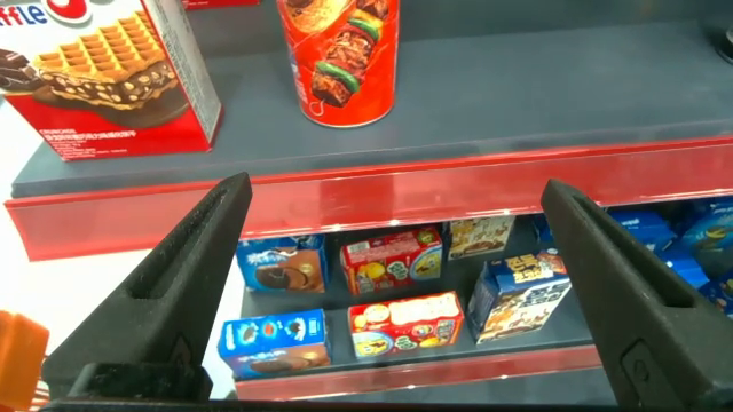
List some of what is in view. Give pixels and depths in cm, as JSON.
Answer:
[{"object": "red can", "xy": [341, 57], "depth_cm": 20.1}, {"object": "wafer box", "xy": [109, 74], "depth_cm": 18.5}]

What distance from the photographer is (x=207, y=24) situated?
1.100 feet

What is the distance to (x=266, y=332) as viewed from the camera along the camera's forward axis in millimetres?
466

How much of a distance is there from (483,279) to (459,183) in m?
0.268

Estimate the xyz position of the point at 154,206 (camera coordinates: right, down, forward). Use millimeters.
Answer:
(-123, -3, 215)

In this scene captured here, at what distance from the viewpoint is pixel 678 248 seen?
1.821 ft

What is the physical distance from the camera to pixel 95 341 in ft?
0.225

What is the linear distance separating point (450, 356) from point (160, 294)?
49.8 centimetres

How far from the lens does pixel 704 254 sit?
1.893ft

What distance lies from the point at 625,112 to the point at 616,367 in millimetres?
211

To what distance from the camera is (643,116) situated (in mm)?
235

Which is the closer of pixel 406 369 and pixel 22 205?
pixel 22 205

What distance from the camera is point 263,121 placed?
0.796ft

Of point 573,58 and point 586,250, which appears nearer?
point 586,250

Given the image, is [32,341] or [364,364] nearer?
[32,341]

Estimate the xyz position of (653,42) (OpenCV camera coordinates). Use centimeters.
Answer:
(23.1, -13.5, 29.7)

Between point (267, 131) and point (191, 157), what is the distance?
0.048m

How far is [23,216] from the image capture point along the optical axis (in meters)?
0.212
